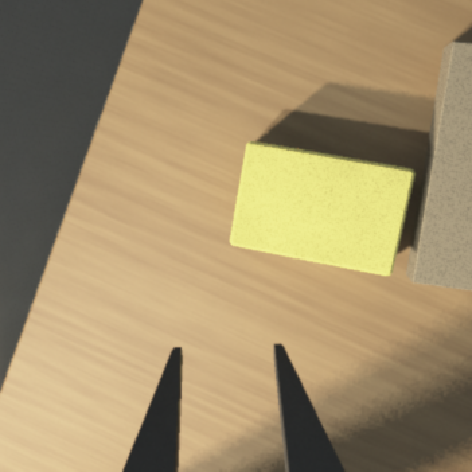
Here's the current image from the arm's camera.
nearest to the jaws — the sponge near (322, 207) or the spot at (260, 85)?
the sponge near (322, 207)
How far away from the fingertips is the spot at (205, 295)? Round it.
12 inches
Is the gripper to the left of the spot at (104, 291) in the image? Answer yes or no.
no
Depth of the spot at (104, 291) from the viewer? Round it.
17 inches
